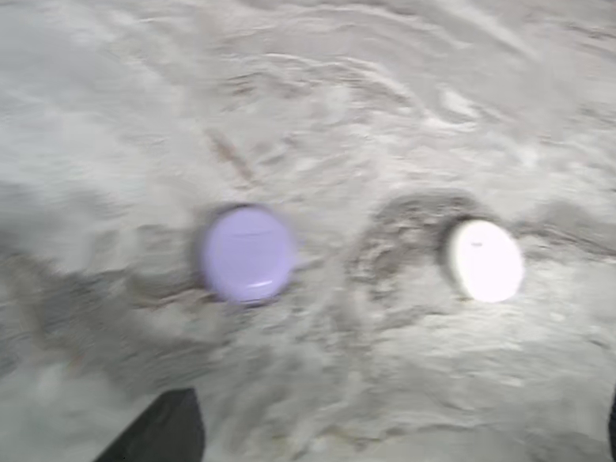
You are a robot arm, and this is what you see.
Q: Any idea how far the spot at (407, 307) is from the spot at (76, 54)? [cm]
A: 25.7
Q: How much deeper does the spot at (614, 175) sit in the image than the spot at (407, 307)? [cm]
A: 8.1
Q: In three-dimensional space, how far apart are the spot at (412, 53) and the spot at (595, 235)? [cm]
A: 19.9
